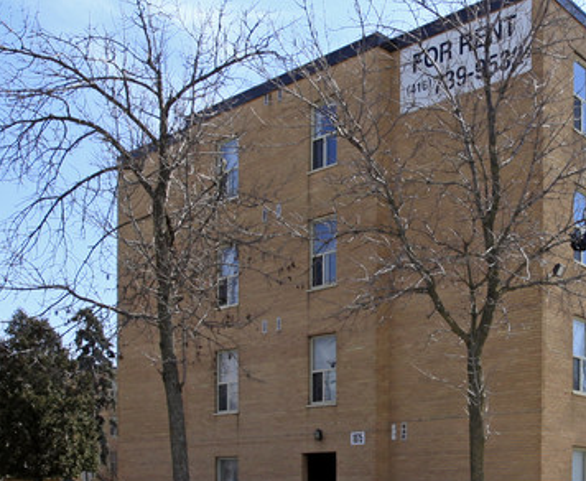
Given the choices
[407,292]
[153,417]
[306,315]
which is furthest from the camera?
[153,417]

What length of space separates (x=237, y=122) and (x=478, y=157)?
11469mm

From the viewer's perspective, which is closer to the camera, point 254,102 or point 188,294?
point 188,294

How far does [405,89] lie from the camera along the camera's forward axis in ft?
77.2

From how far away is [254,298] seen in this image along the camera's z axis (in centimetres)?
2911

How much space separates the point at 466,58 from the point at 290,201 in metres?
6.26

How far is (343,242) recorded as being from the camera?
26721 millimetres

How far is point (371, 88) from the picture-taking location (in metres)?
25.7

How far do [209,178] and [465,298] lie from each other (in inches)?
260

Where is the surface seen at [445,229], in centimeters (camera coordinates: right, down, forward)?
(342, -25, 2375)

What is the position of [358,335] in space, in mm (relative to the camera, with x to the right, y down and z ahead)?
(1584, 2282, 25725)

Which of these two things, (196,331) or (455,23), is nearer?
(455,23)

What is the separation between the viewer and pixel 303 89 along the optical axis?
26.9 meters

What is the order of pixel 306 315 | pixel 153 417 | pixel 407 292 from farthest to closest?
pixel 153 417 → pixel 306 315 → pixel 407 292

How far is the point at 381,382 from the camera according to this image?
25.4 meters

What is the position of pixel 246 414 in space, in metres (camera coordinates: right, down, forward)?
(-1.24, 4.64, 28.67)

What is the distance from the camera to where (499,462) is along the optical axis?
23333 millimetres

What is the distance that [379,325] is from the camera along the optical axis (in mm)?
25416

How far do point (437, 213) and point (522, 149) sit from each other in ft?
8.56

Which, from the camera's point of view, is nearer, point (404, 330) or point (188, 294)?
point (188, 294)

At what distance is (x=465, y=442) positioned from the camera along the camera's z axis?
939 inches

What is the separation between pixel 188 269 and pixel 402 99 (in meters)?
7.75

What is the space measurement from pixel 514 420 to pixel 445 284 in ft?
11.3
